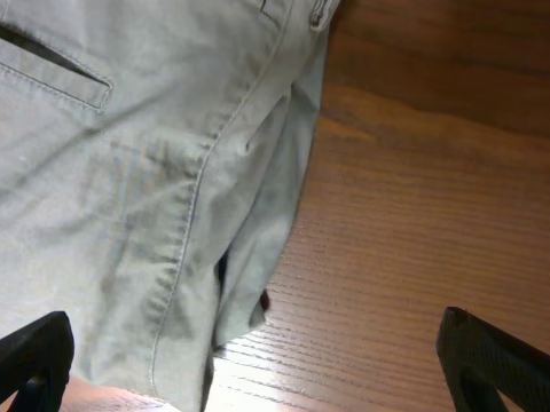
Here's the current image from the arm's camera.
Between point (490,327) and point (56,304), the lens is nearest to point (490,327).
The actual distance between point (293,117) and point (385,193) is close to 64 millimetres.
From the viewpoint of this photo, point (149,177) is 204 millimetres away.
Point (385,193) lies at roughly 203 millimetres from the camera.
